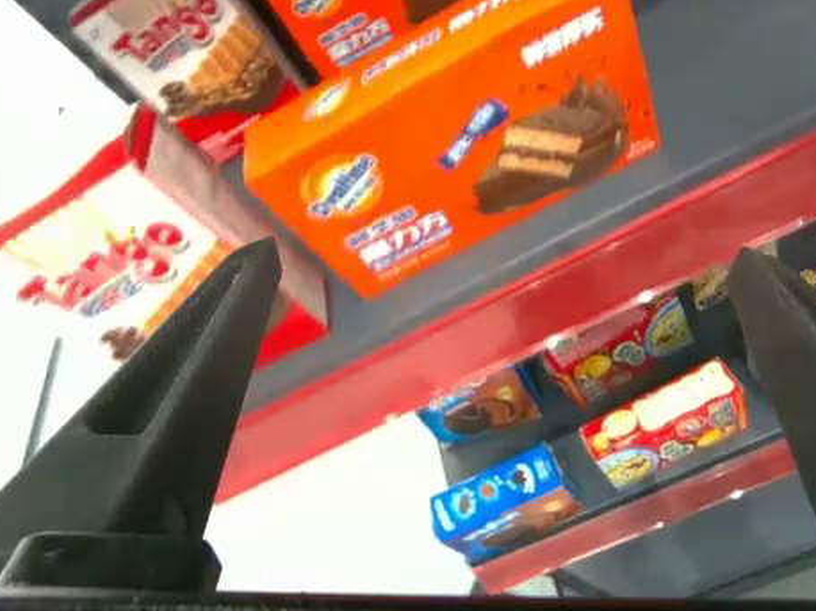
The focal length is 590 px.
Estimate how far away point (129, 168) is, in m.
0.21
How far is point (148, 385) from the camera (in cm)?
8.5
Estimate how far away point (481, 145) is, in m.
0.25
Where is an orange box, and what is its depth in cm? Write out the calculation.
Pixel: (487, 114)
Opposite edges: (285, 220), (634, 31)
Apparent span = sqrt((634 - 285)^2 + (220 - 31)^2) = 397 px
Physical span ≈ 16.5 cm
Depth = focal length * physical span / apparent span = 590 * 16.5 / 397 = 24.5 cm
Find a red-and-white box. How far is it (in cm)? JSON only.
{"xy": [104, 255], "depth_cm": 23.2}
